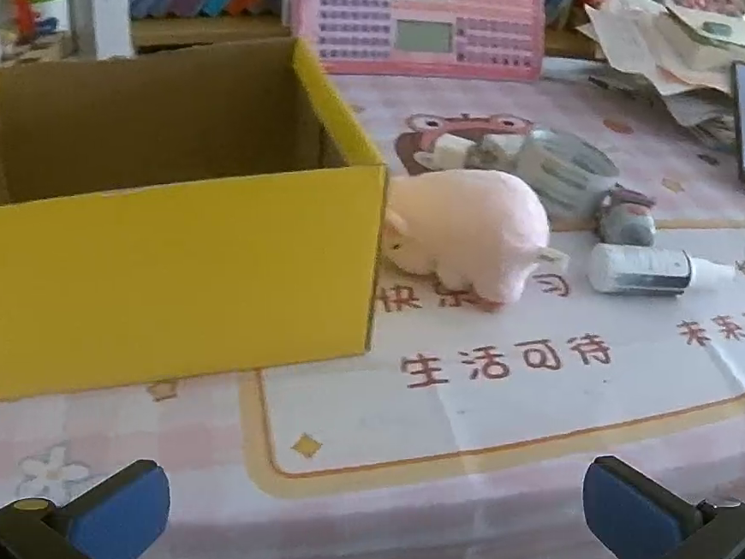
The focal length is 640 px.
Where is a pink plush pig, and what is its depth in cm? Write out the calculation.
Location: (473, 231)
Edges: (469, 289), (483, 170)
Span in pixels = sqrt((483 - 469)^2 + (289 - 170)^2) = 120 px
Real span: about 7.5 cm
Depth = focal length * real span / span in pixels = 640 * 7.5 / 120 = 40.0 cm
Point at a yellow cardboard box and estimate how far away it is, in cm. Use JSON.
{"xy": [169, 216], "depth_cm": 27.2}
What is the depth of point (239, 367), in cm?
33.9
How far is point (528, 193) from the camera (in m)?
0.39
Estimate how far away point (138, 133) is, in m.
0.46
